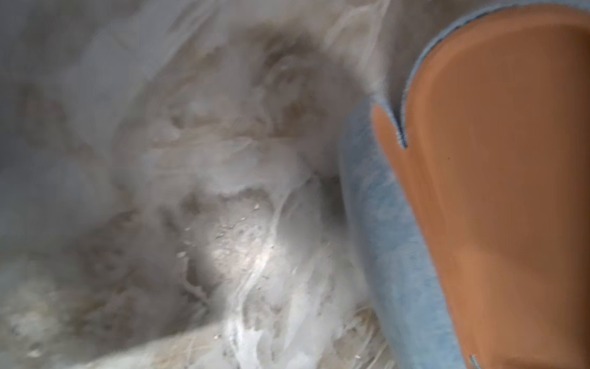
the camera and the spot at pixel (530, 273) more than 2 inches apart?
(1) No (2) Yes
2
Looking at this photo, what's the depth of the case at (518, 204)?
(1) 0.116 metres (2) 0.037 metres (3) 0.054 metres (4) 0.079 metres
1
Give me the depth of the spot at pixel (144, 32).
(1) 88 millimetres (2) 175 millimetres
1
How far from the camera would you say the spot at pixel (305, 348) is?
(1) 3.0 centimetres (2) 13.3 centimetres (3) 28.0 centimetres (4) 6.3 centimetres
2
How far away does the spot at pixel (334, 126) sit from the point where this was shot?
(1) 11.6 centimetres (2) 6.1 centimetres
1
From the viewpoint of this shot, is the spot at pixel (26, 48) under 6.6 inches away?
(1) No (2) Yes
2
